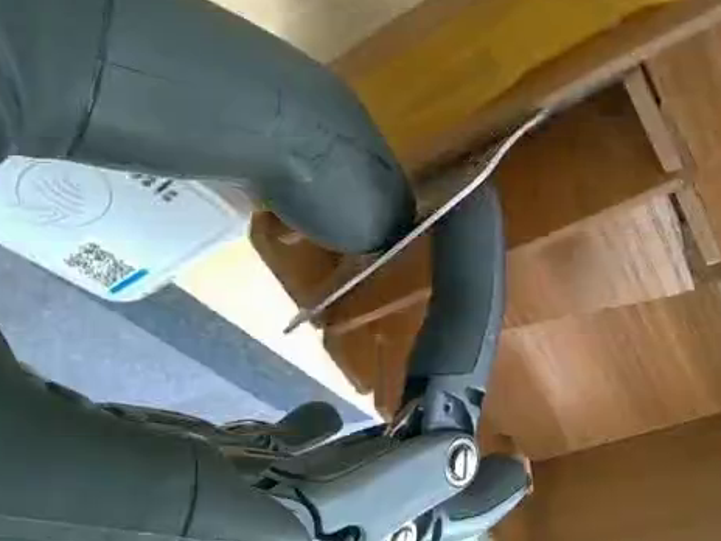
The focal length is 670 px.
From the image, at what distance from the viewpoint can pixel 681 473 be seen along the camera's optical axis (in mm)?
228

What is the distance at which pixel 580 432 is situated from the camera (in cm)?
25.4

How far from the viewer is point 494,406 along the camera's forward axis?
0.850 ft

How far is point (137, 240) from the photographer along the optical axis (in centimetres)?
24.0

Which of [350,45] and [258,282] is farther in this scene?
[258,282]

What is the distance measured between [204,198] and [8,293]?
1513 millimetres

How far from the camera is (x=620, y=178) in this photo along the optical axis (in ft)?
0.518

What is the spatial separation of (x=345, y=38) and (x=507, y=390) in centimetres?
14.0

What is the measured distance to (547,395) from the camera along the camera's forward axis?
24.9 cm

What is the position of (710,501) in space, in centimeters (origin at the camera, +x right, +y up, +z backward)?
(11.9, -7.9, -21.7)

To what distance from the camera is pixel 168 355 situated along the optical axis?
1.727 m

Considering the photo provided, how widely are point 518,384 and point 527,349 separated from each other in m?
0.018

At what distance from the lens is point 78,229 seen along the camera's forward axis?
236 mm

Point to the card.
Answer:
[412,232]

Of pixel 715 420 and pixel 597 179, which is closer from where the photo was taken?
pixel 597 179

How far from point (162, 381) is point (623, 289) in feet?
5.795

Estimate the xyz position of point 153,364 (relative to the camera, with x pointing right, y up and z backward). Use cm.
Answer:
(-52.8, -24.3, -176.4)
